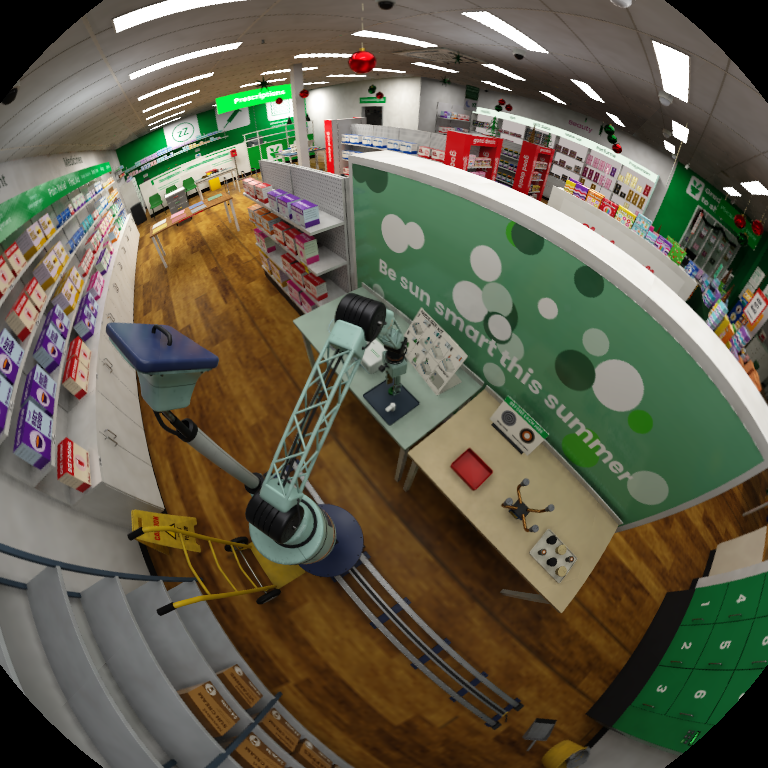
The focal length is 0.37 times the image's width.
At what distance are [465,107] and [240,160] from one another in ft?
24.668

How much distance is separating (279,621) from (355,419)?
5.745ft

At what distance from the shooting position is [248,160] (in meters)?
7.152

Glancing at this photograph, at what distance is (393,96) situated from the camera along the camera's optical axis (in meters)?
5.775

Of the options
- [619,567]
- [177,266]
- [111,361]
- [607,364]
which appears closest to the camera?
[607,364]

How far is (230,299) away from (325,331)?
233.4cm

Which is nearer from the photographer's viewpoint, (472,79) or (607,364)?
(607,364)

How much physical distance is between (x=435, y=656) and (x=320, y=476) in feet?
5.358

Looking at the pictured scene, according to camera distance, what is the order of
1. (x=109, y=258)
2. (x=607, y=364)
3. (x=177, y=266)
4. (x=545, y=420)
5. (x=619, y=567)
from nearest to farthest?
(x=607, y=364), (x=545, y=420), (x=619, y=567), (x=109, y=258), (x=177, y=266)

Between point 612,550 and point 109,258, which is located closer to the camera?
point 612,550

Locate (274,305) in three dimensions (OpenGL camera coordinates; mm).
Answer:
(-1331, 954, -3223)

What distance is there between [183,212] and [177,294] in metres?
2.038

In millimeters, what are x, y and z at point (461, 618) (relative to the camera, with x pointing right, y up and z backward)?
(545, -1650, -1491)

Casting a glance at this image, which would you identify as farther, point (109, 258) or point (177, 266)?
point (177, 266)

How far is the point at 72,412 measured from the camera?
4.450 ft

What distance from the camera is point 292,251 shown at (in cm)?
225.0

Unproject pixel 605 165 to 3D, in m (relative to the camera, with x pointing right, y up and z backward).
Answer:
(6.129, 6.046, -4.540)

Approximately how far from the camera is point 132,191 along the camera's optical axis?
5.442 m

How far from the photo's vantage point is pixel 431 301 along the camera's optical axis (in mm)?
1660

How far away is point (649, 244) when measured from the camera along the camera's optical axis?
2068 millimetres

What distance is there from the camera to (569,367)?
1.094 metres

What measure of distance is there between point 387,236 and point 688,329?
64.93 inches

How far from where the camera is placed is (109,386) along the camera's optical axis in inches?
69.07
